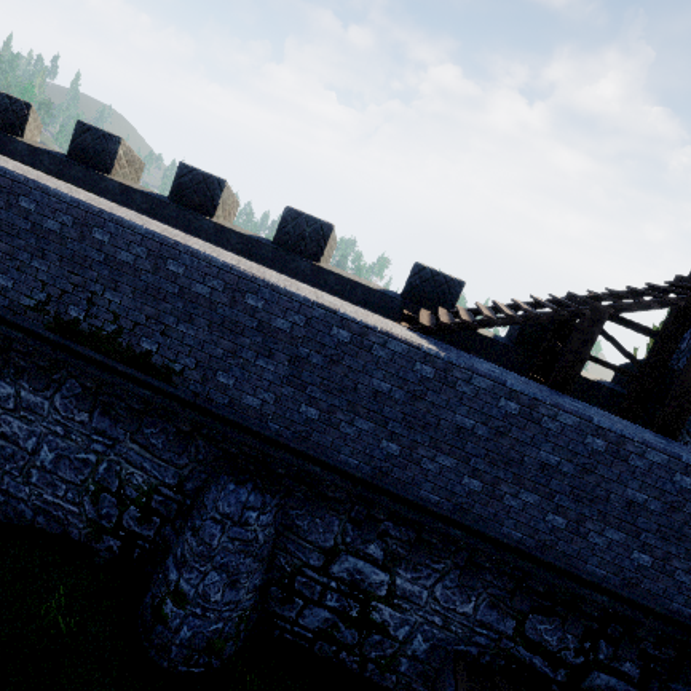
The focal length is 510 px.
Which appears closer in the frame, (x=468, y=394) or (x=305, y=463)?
(x=468, y=394)

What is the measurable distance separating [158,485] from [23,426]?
3020 millimetres

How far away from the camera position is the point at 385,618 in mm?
10286

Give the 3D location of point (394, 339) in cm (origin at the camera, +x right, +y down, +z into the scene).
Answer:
(84, -13, 858)

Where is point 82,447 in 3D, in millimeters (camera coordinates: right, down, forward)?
(-5191, 1972, 10546)

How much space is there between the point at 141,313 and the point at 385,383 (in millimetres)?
4498

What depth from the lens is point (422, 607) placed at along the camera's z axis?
10117 mm

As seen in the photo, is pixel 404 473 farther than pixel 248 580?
No

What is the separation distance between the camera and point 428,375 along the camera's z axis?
863cm

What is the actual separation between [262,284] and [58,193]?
4.01m

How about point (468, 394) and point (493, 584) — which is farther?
point (493, 584)

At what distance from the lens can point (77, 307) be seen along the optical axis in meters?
9.37

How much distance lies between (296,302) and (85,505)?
6.23 m

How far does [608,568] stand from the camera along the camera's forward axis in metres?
8.84

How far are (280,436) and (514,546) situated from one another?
4419mm

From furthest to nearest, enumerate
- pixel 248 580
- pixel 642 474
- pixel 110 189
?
1. pixel 110 189
2. pixel 248 580
3. pixel 642 474

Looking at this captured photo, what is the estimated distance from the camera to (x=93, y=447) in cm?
1051

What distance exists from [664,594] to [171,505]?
8945mm

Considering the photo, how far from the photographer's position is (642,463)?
8378 mm

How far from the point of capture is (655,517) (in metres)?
8.53

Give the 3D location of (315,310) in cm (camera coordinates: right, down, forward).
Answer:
(-50, -62, 869)

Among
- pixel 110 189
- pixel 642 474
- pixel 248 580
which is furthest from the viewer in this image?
pixel 110 189

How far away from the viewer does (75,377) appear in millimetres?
10241
